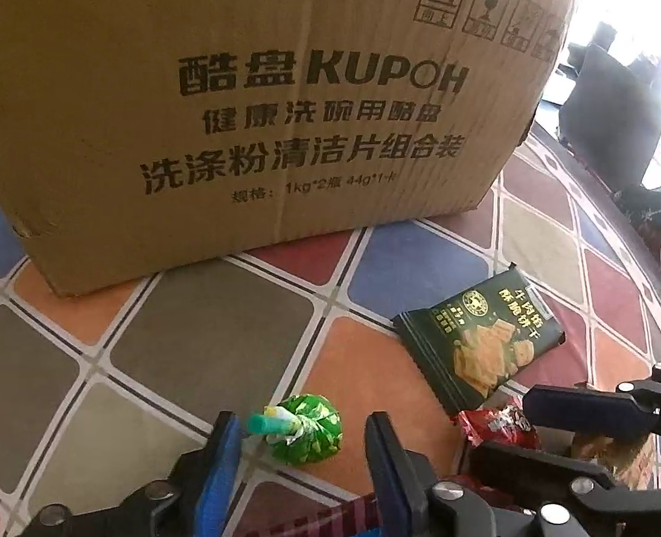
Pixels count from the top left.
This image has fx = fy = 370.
1. Given the surface at (57, 308) and the green lollipop near (307, 437), return the one farther from the camera. Reply in plain English.
Comparing the green lollipop near (307, 437) and the surface at (57, 308), the more distant object is the surface at (57, 308).
2. If I'm looking through this camera, how far away is the surface at (87, 111)? Reply in plain English.
The surface at (87, 111) appears at a camera distance of 8.0 centimetres.
3. If you measured straight from the green lollipop near (307, 437) to the surface at (87, 111) with a ruler, what would you get? Reply in plain English.
Straight-line distance, the green lollipop near (307, 437) to the surface at (87, 111): 11.5 centimetres.
4. How far away from the viewer does the box near (247, 98) sit? Reply in plain English.
The box near (247, 98) appears at a camera distance of 10.2 centimetres.
5. How far away from the viewer does the surface at (562, 454) sit? Reply in plain English.
The surface at (562, 454) appears at a camera distance of 13.5 centimetres.
6. What's the front-to-back distance from the surface at (41, 207) to the surface at (250, 433), relative to the camera? Reply in plain English.
Measured from the camera, the surface at (250, 433) sits behind the surface at (41, 207) by 2.8 centimetres.
7. Which is closest to the camera between the surface at (412, 36) and the surface at (127, 67)? Reply in plain English.
Between the surface at (412, 36) and the surface at (127, 67), the one closer to the camera is the surface at (127, 67).
